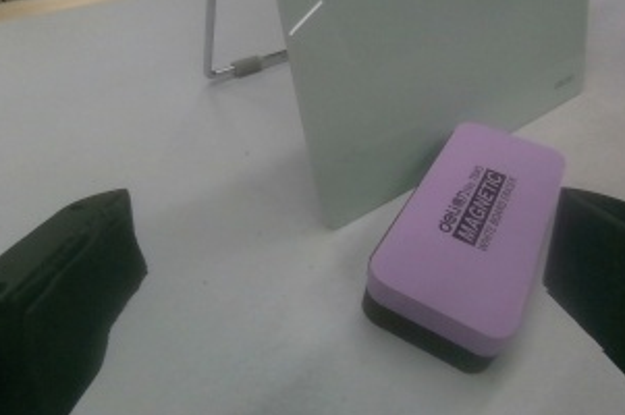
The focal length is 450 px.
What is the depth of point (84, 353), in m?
0.070
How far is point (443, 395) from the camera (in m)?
0.151
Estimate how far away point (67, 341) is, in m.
0.066
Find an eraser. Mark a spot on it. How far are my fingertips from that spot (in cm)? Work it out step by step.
Where the fingertips would meet: pixel (335, 208), depth ~ 11.4 cm
Eraser: pixel (457, 256), depth ~ 16.0 cm
Ahead = object depth - fingertip depth = 16.0 - 11.4 = 4.6 cm
Right of the fingertips ~ 4.8 cm
Down from the fingertips ~ 2.0 cm
Straight-line distance = sqrt(ahead**2 + right**2 + down**2) = sqrt(4.6**2 + 4.8**2 + 2.0**2) = 6.9 cm
